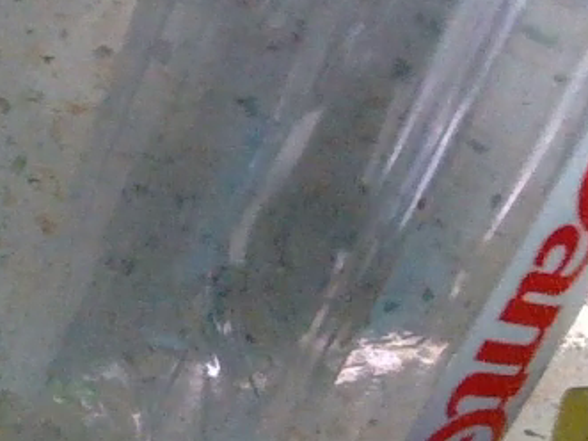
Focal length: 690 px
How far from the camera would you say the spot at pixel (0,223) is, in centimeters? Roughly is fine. About 11 centimeters.
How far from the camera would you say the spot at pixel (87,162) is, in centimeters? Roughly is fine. About 10 centimeters.
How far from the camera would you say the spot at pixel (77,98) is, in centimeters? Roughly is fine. About 10 centimeters.
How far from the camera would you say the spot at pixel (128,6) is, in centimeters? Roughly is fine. About 10 centimeters.
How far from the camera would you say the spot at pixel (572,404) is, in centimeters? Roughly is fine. About 9 centimeters.
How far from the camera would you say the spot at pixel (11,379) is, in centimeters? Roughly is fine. About 12 centimeters.
